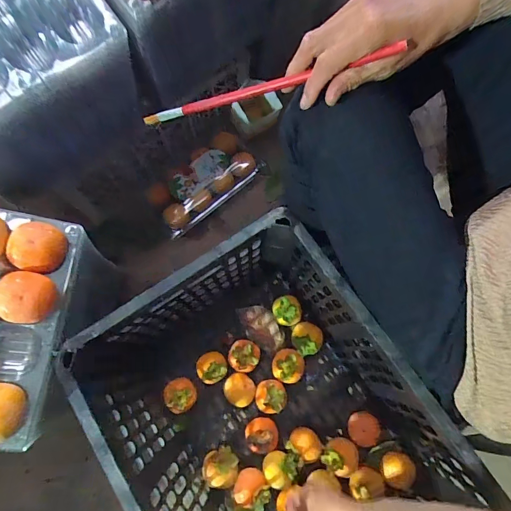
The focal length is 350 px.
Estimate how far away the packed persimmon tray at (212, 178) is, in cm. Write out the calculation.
Endpoints: (164, 223), (251, 154)
Real size ≈ 23.7 cm
Size in the image = √((251 - 164)² + (223 - 154)²) = 111 px
Distance = focal length × real size / size in the image = 350 × 23.7 / 111 = 74.7 cm
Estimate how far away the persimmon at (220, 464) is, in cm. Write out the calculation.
Endpoints: (221, 445), (221, 489)
Real size ≈ 7.2 cm
Size in the image = 489 - 445 = 44 px
Distance = focal length × real size / size in the image = 350 × 7.2 / 44 = 57.3 cm
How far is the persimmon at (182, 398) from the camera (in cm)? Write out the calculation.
Endpoints: (180, 377), (180, 414)
Real size ≈ 6.6 cm
Size in the image = 414 - 377 = 37 px
Distance = focal length × real size / size in the image = 350 × 6.6 / 37 = 62.4 cm
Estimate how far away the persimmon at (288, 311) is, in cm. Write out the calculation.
Endpoints: (287, 294), (287, 326)
Real size ≈ 6.1 cm
Size in the image = 326 - 294 = 32 px
Distance = focal length × real size / size in the image = 350 × 6.1 / 32 = 66.7 cm
